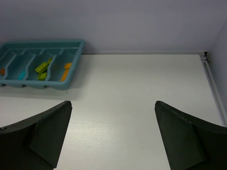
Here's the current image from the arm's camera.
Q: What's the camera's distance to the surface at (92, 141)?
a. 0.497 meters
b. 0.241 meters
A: a
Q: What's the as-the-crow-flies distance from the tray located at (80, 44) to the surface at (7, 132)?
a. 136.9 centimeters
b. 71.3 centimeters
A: b
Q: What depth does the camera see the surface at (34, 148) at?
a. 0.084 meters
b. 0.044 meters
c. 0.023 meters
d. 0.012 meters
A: a
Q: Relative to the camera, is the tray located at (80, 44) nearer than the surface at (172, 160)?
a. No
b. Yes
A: a
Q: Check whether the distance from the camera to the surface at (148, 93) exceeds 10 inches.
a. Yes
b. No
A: a
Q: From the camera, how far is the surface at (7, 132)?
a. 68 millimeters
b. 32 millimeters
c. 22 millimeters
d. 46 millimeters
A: a
